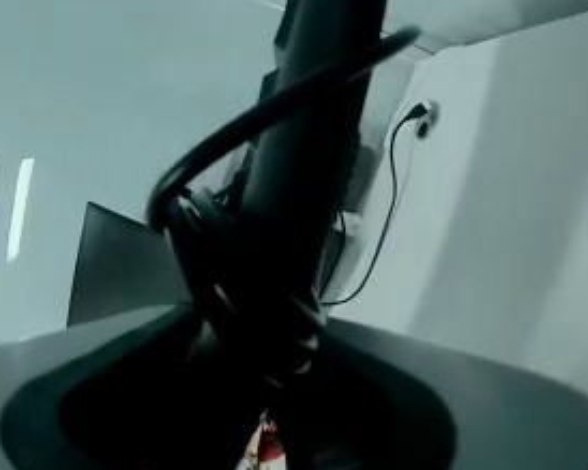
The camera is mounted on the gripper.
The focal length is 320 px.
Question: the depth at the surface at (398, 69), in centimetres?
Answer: 60.1 cm or so.

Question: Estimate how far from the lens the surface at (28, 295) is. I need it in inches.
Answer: Approximately 28.0 in.

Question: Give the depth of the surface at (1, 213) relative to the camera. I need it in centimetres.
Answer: About 62.5 cm from the camera.

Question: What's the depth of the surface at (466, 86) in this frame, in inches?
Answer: Roughly 15.9 in.

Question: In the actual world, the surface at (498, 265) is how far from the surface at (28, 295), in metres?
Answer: Around 0.990 m, point to point.

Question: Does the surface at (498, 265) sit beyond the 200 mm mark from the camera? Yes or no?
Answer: yes

